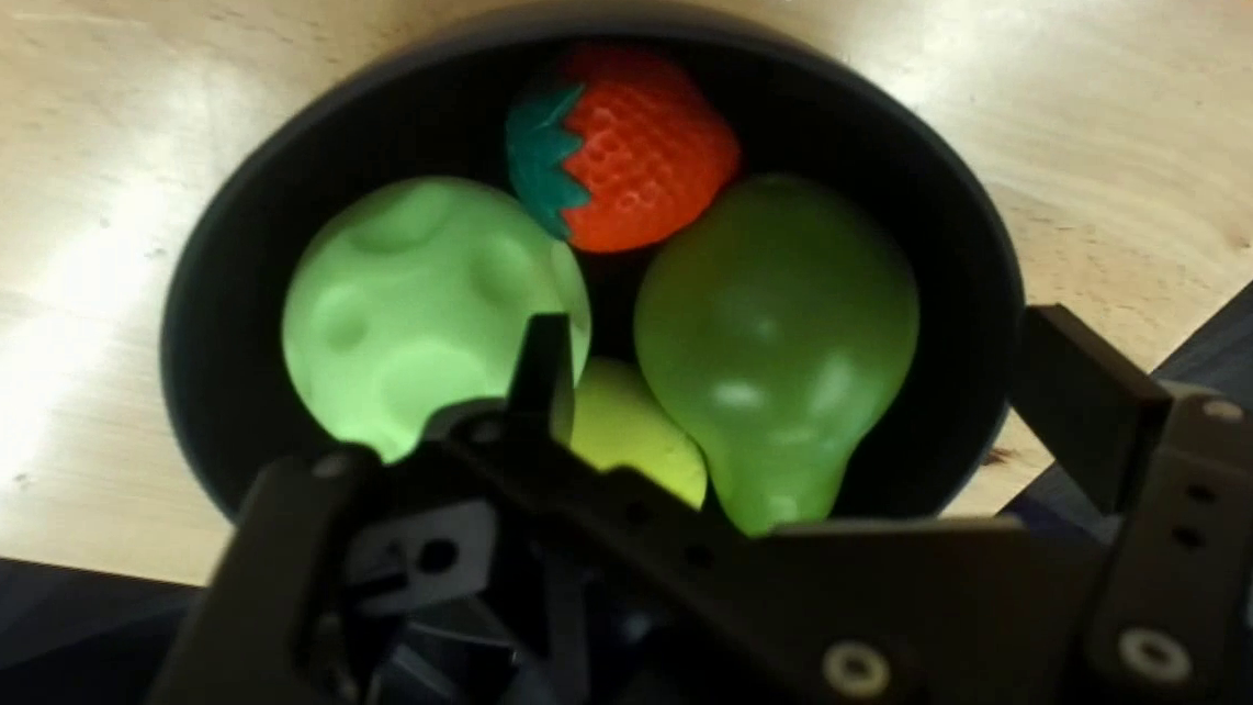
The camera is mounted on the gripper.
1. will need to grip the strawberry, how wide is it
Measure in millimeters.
approximately 40 millimeters
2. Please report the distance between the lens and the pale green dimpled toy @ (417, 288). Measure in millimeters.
approximately 150 millimeters
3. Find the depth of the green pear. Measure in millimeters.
approximately 163 millimeters
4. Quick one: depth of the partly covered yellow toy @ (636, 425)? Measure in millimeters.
approximately 184 millimeters
